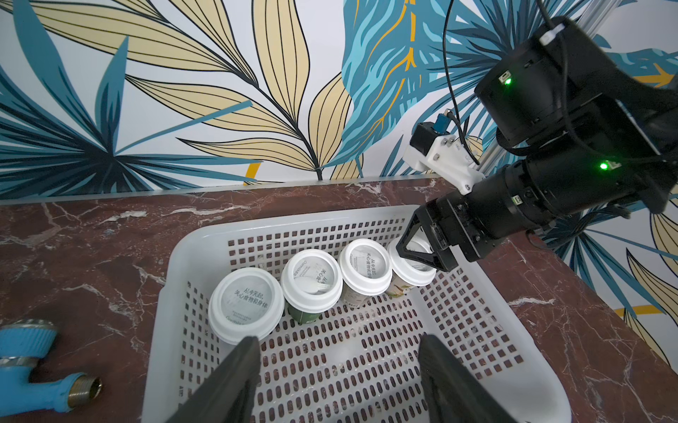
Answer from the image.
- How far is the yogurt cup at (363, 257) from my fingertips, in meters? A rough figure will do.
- 0.23 m.
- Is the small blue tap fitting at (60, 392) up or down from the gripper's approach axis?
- Down.
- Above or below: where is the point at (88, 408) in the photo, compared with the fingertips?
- Below.
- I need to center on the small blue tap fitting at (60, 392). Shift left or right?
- Left.
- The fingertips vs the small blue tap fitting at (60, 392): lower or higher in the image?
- Higher.
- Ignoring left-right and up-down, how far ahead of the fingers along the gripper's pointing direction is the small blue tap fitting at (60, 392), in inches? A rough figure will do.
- 2 in.
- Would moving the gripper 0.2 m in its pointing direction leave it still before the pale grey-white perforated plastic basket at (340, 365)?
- No.
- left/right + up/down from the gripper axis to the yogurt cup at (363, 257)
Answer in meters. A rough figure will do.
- 0.03 m right; 0.11 m down.
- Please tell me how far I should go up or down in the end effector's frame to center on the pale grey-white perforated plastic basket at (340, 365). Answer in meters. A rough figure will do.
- 0.20 m down.
